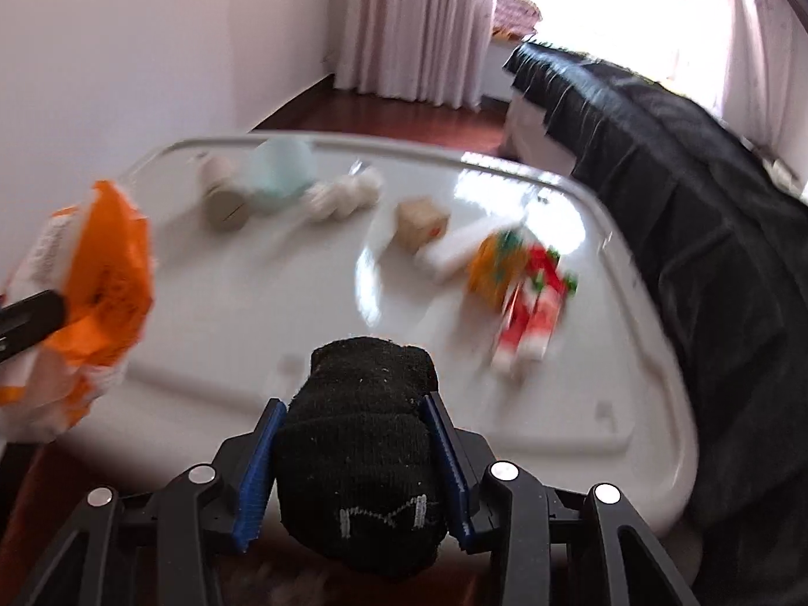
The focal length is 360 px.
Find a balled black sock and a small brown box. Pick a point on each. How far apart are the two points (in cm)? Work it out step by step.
Balled black sock: at (360, 450), depth ~ 8.4 cm
Small brown box: at (422, 223), depth ~ 28.8 cm
Offset in the image plane ~ 12.4 cm
Depth offset = 28.8 - 8.4 = 20.4 cm
Distance = sqrt(offset in the image plane**2 + depth offset**2) = sqrt(12.4**2 + 20.4**2) = 23.9 cm
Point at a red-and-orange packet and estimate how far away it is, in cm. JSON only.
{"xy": [526, 293], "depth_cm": 24.9}
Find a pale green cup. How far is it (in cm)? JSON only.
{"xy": [282, 176], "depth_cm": 33.2}
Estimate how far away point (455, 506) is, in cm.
7.2
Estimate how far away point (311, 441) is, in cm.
8.8
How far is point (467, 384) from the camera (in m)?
0.22
